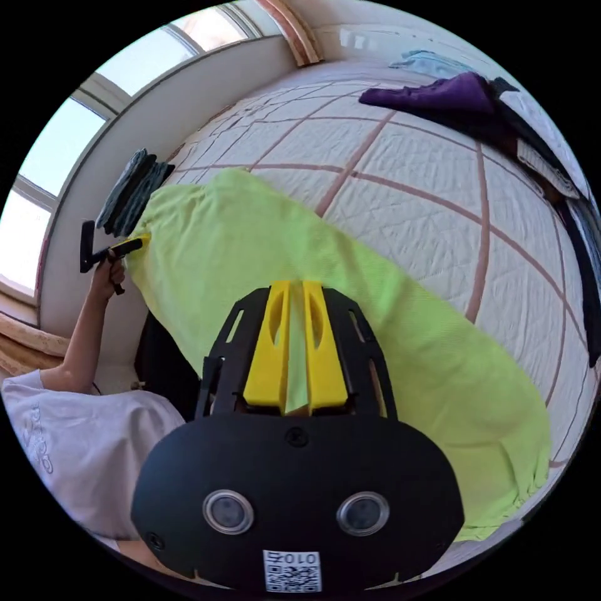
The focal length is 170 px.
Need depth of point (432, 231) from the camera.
roughly 13.4 cm
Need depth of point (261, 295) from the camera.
roughly 10.5 cm
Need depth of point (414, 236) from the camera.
roughly 14.0 cm
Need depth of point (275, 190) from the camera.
roughly 19.8 cm
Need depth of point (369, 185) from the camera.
roughly 16.7 cm
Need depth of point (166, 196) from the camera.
roughly 28.6 cm
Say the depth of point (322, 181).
roughly 18.8 cm
